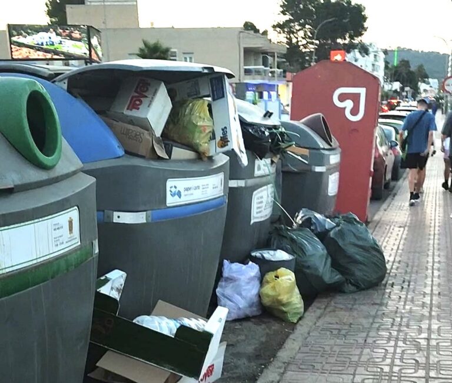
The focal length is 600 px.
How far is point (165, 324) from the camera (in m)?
3.137
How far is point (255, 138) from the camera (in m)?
4.770
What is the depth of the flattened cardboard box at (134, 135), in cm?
340.2
